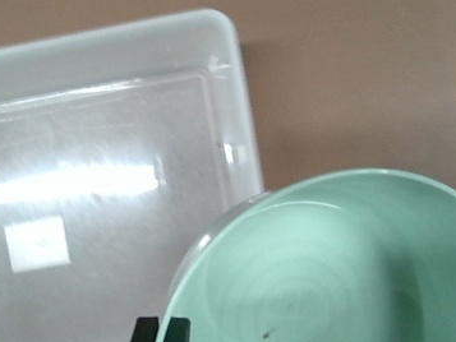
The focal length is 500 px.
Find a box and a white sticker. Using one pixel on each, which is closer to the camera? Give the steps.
Box: at (33, 59), depth ≈ 29.4 cm
White sticker: at (36, 244), depth ≈ 37.4 cm
Depths: 29.4 < 37.4
Closer: box
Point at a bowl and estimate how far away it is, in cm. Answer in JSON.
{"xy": [365, 314], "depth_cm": 19.2}
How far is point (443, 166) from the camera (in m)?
0.371
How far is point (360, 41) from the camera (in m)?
0.370
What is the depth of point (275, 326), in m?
0.193
